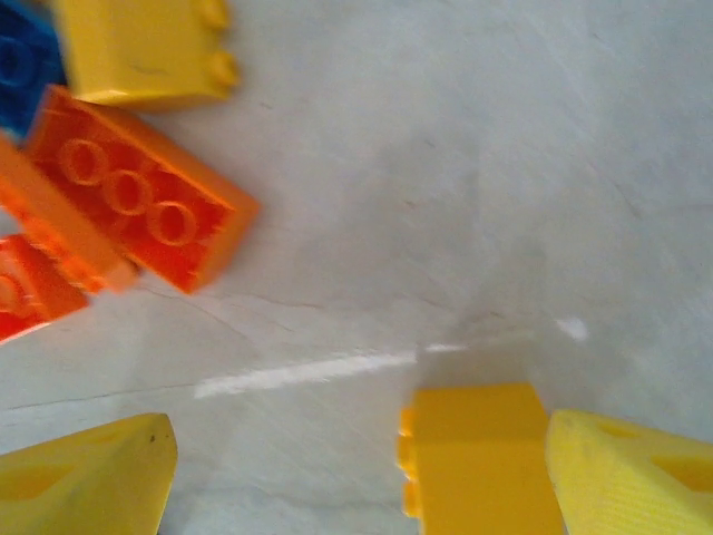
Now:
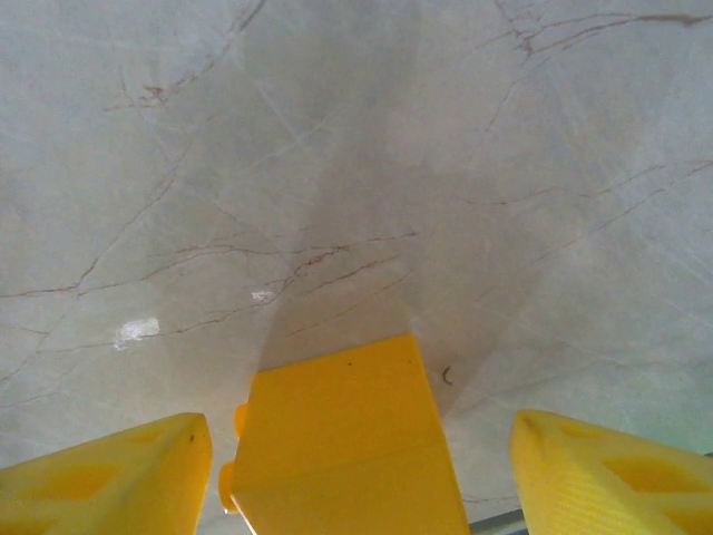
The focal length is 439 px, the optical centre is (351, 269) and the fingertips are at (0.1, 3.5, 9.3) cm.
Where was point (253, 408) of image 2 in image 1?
[421, 409]
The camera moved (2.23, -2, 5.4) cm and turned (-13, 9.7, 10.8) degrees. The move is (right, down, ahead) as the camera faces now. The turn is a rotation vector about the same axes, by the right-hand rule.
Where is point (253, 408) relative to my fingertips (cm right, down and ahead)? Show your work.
Match in image 1: (421, 409)
Lens distortion: small
With the camera's turn undone = (421, 409) rotated by (13, -9.7, -10.8) degrees = (359, 296)
Shift in y = 296 - 408 = -112 px
Pixels from centre = 296 - 269 = 27 px
Depth = (focal length * move down - pixels from centre * move ahead) / shift = (439 * (-2) - 27 * 5.4) / (-112) = (-878 - 145.8) / (-112) = -1023.8 / (-112) = 9.1 cm
Right of the camera = (x - centre x) * depth / focal length = (253 - 351) * 9.1 / 439 = -2.0 cm
Down from the camera = (y - centre y) * depth / focal length = (408 - 269) * 9.1 / 439 = 2.9 cm
From the fingertips = (right, down, depth) - fingertips = (-2.0, 2.9, 9.1) - (0.1, 3.5, 9.3) = (-2.1, -0.6, -0.2) cm
Between the fingers? maybe
